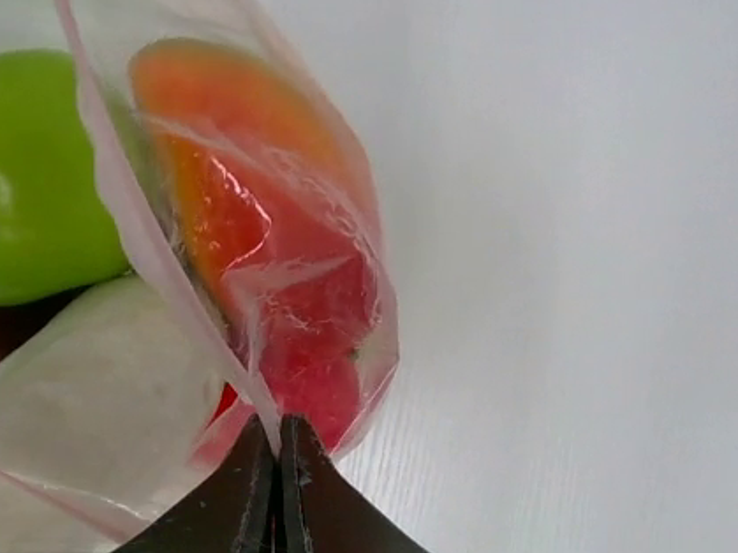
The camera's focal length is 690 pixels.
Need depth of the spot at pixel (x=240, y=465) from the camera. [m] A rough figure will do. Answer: Roughly 0.11 m.
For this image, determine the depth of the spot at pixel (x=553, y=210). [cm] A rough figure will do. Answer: 44 cm.
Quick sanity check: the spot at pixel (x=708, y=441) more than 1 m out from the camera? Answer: no
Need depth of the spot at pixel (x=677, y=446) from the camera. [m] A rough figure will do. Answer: 0.44 m.
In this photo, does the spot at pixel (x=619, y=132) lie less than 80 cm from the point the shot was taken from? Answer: yes
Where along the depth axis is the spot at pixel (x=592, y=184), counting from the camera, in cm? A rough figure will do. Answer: Looks like 45 cm.
